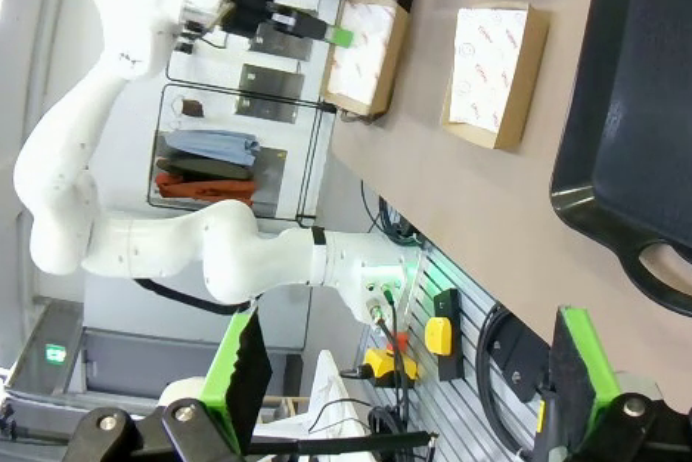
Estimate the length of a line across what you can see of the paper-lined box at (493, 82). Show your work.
True size: about 14.8 cm
Endpoints: (483, 145), (506, 3)
Apparent size = sqrt((506 - 483)^2 + (145 - 3)^2) = 144 px
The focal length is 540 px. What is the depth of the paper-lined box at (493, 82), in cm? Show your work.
Distance = focal length * true size / apparent size = 540 * 14.8 / 144 = 55.5 cm
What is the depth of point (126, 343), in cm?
402.7
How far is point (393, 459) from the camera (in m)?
0.935
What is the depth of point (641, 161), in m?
0.357
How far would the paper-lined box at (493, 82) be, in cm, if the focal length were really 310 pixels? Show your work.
Distance = focal length * true size / apparent size = 310 * 14.8 / 144 = 31.9 cm
